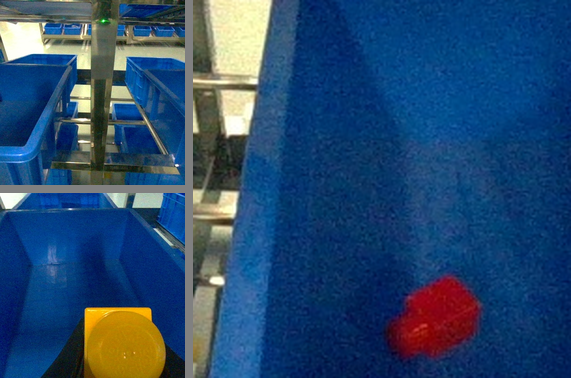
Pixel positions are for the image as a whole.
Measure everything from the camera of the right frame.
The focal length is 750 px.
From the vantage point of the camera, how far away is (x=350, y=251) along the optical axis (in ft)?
1.802

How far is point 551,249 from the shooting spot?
56.3cm

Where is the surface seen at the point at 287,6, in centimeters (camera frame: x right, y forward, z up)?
(-5.9, 47.8, 11.3)

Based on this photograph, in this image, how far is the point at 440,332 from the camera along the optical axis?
0.461m

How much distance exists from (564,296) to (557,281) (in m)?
0.015

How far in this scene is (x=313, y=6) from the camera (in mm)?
563

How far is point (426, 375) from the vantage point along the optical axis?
46.5 cm

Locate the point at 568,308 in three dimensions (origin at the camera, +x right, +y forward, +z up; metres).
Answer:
(0.129, 0.518, -0.083)

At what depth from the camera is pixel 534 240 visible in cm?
57.0

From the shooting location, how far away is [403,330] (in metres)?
0.459

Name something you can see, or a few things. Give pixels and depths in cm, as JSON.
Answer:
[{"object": "red block", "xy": [435, 321], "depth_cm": 45.8}]

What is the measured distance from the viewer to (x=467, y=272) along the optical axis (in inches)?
21.25

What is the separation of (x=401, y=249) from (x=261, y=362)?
29.7 centimetres
